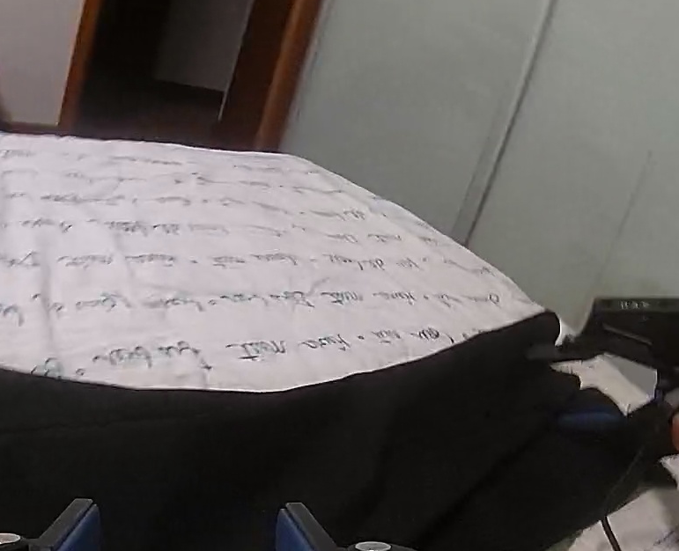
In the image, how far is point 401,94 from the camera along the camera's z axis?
138.0cm

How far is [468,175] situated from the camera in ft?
3.95

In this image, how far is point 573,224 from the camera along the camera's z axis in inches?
39.28

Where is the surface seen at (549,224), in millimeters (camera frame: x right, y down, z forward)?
(344, -88, 1040)

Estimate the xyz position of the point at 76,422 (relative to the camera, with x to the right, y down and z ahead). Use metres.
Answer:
(-0.131, 0.073, 0.306)

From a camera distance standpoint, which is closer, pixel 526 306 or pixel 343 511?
pixel 343 511

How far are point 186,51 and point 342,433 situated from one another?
12.414 ft

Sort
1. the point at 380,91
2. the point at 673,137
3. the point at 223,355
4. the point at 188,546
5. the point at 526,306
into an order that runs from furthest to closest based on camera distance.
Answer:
1. the point at 380,91
2. the point at 673,137
3. the point at 526,306
4. the point at 223,355
5. the point at 188,546

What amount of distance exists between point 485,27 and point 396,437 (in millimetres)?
994

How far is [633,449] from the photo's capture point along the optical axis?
1.444 ft

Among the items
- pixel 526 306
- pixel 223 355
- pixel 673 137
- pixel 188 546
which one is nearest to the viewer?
pixel 188 546

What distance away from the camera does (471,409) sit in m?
0.46

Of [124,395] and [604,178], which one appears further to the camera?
[604,178]

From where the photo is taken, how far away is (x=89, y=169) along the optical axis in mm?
666

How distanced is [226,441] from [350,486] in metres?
0.07

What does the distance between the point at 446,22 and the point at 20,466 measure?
123.2 cm

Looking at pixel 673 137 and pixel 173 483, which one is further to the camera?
pixel 673 137

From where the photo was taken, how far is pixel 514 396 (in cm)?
49.1

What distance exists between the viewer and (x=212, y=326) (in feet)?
1.49

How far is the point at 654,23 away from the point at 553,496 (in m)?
0.78

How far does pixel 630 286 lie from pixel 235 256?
0.62 metres

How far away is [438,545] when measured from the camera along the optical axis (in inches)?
12.82

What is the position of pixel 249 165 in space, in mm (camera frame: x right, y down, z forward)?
(-115, -145, 859)
